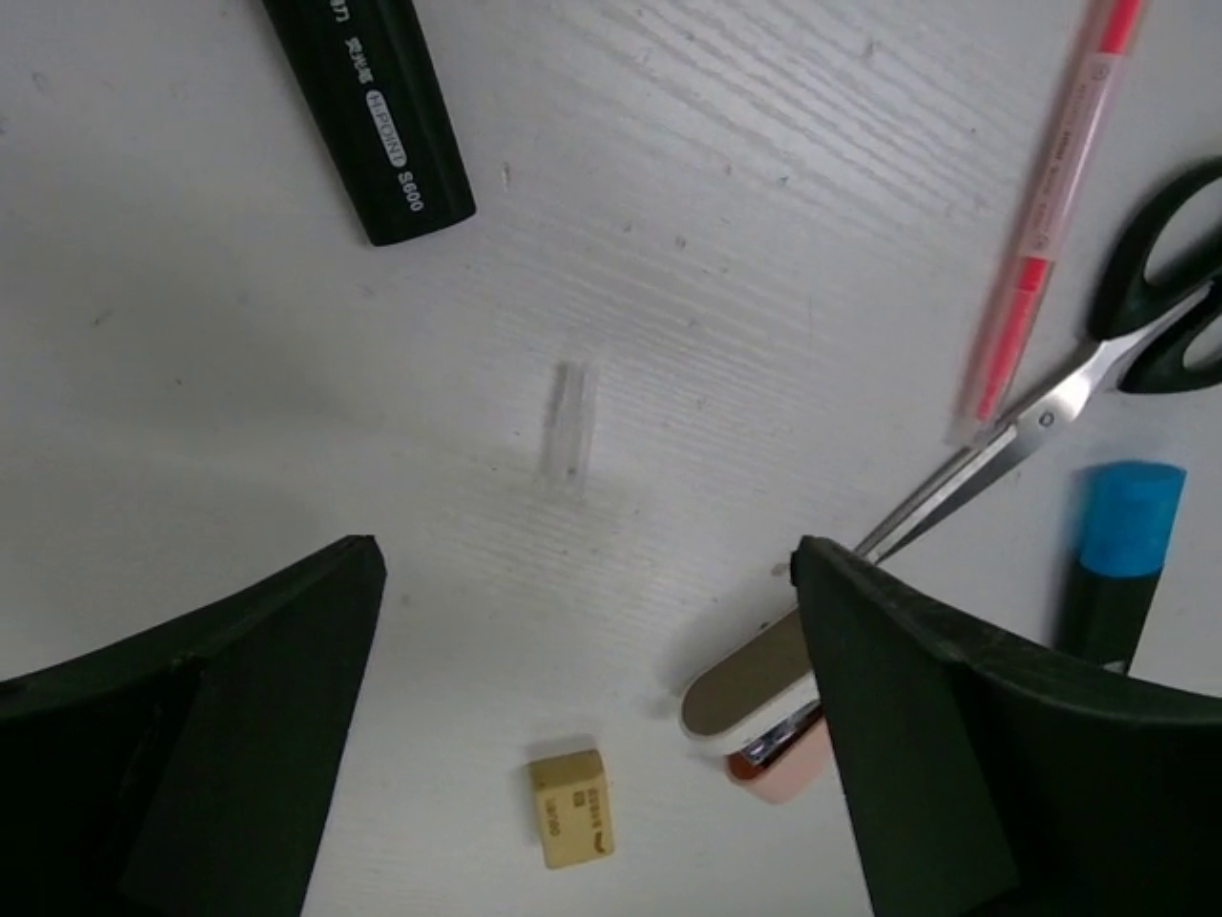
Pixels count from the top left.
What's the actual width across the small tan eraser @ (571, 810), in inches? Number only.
0.8
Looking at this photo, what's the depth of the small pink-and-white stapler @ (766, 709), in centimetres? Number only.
20.2
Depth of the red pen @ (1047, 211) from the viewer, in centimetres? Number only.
19.2
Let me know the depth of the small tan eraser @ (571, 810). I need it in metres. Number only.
0.220
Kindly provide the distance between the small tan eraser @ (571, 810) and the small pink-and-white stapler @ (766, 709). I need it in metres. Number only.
0.067
